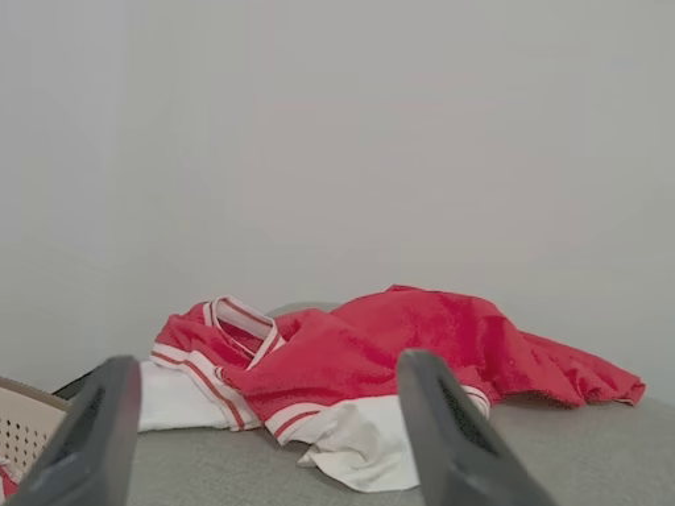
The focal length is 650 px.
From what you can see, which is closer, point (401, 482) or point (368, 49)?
point (401, 482)

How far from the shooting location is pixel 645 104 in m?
0.65

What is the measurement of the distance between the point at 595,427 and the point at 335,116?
0.44m

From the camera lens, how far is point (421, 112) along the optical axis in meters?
0.72

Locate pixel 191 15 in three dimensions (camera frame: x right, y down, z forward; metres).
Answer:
(-0.178, -0.289, 0.785)

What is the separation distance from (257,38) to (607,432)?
55.5 cm

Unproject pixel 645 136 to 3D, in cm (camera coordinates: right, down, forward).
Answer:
(29.2, -11.1, 65.3)

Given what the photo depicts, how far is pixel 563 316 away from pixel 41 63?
663 mm

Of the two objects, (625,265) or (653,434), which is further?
(625,265)

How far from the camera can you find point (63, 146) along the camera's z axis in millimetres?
812

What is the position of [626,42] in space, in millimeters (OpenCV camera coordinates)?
(267, -195, 637)

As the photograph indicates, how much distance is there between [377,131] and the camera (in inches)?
29.19

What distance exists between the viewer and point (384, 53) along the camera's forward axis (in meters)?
0.72

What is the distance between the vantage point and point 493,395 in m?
0.47

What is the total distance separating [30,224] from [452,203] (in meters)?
0.52

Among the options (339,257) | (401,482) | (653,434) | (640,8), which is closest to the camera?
(401,482)

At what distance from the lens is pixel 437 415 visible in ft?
0.29

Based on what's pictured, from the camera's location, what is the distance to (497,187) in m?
0.71

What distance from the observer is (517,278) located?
0.73 metres

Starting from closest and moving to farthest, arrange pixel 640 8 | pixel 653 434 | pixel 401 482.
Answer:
1. pixel 401 482
2. pixel 653 434
3. pixel 640 8

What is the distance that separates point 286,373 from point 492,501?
326mm

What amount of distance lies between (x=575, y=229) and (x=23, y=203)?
0.64 meters
